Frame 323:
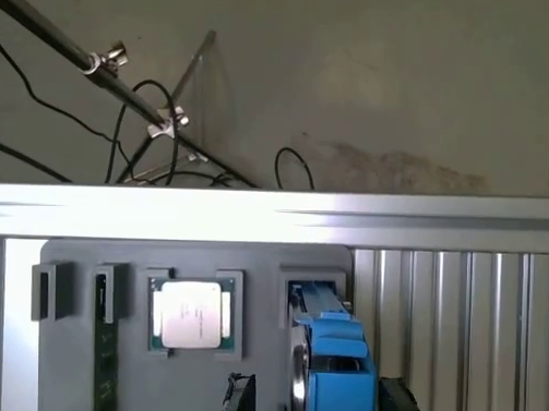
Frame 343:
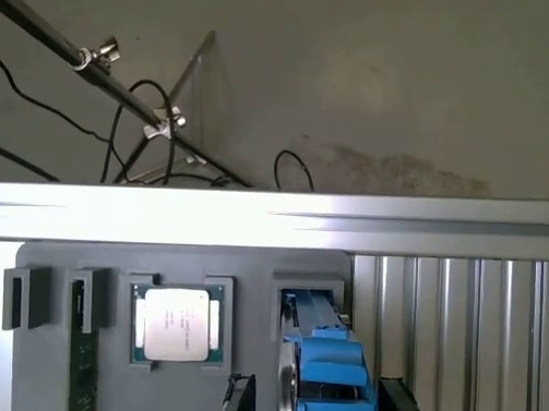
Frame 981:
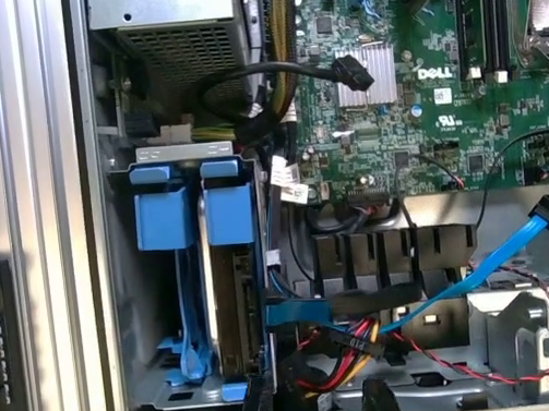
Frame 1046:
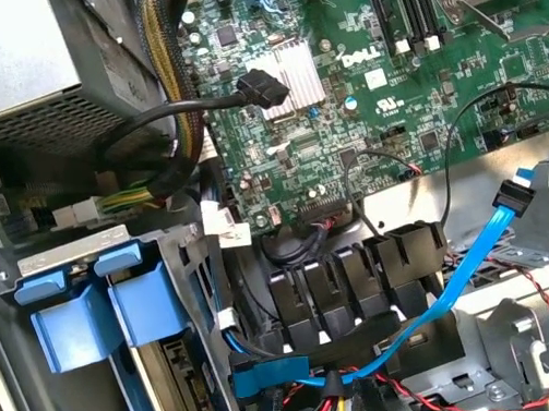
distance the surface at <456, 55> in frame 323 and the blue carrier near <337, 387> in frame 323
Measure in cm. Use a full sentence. The estimated distance from the blue carrier near <337, 387> in frame 323 to the surface at <456, 55> in frame 323 is 122.6 cm.
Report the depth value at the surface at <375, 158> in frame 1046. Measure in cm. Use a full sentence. By my estimate, the surface at <375, 158> in frame 1046 is 30.5 cm from the camera.
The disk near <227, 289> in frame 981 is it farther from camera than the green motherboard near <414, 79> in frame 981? No
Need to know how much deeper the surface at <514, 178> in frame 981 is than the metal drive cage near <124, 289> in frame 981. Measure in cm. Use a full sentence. Measured from the camera, the surface at <514, 178> in frame 981 sits behind the metal drive cage near <124, 289> in frame 981 by 12.4 cm.
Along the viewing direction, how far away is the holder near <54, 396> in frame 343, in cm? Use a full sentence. Relative to the camera, the holder near <54, 396> in frame 343 sits at a depth of 25.8 cm.
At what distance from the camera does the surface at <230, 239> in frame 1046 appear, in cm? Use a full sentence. Looking through the camera, the surface at <230, 239> in frame 1046 is about 24.6 cm away.
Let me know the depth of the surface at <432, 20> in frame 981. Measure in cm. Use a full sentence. The surface at <432, 20> in frame 981 has a depth from the camera of 33.6 cm.
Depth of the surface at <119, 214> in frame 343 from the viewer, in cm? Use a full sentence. The distance from the camera to the surface at <119, 214> in frame 343 is 27.1 cm.
